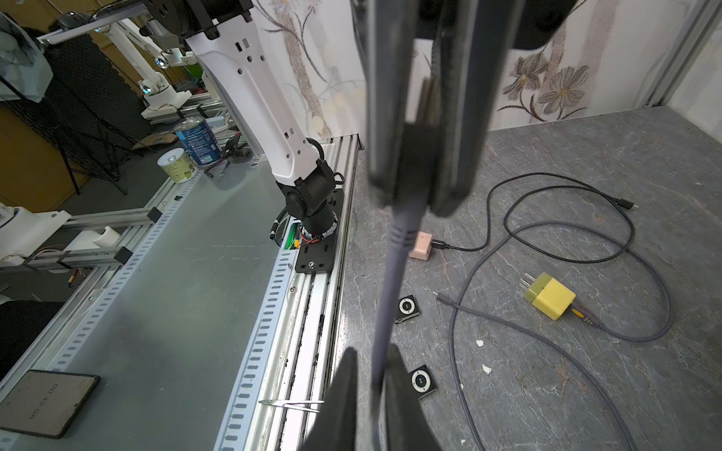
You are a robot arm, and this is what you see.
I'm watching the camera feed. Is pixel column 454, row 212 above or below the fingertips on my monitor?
Above.
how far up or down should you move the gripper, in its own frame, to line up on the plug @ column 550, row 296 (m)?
Down by 0.148 m.
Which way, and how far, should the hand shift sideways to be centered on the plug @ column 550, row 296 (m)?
Right by 0.241 m.
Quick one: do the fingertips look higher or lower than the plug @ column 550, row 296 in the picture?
Lower.
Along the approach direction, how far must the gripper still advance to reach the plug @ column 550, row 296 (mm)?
197 mm.
